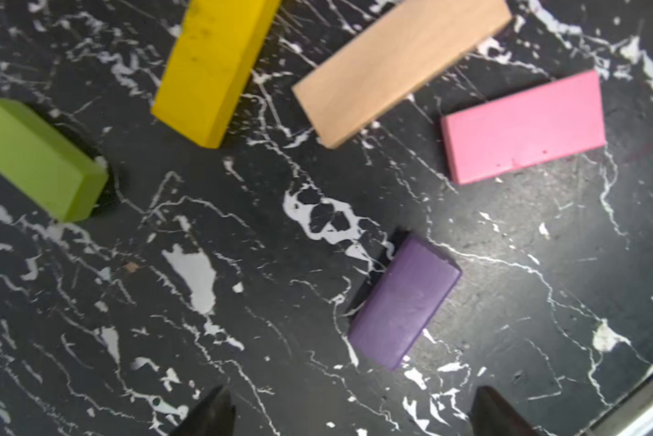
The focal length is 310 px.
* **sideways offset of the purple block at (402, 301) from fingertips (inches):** 0.9 to the right
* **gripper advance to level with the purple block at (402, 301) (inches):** 2.3
